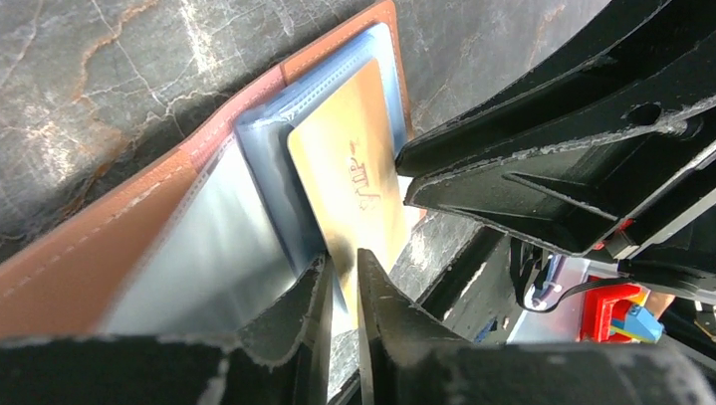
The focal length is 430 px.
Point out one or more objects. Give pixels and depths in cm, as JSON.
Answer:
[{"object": "card holder", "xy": [71, 265], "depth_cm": 9.0}]

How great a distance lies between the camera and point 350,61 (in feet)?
0.455

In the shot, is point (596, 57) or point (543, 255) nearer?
point (596, 57)

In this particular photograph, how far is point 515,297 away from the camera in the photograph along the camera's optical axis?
1.231 ft

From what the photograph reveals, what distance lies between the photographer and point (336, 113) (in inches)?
5.19

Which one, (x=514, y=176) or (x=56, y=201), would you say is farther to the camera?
(x=514, y=176)

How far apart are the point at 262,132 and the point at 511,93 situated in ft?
0.325

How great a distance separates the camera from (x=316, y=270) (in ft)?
0.398

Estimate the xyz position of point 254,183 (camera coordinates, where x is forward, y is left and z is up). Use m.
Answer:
(0.125, 0.030, 0.005)

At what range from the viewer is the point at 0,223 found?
8.3 cm

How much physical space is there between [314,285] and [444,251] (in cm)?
16.0

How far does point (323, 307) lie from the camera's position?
0.100m

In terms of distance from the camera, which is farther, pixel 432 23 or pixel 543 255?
pixel 543 255

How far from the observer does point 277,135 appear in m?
0.117

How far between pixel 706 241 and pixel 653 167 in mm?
242

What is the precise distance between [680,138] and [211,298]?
0.160 meters

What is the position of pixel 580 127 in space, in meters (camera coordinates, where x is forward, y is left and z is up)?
(0.144, -0.074, 0.025)

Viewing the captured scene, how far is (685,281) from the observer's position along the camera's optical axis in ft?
1.100
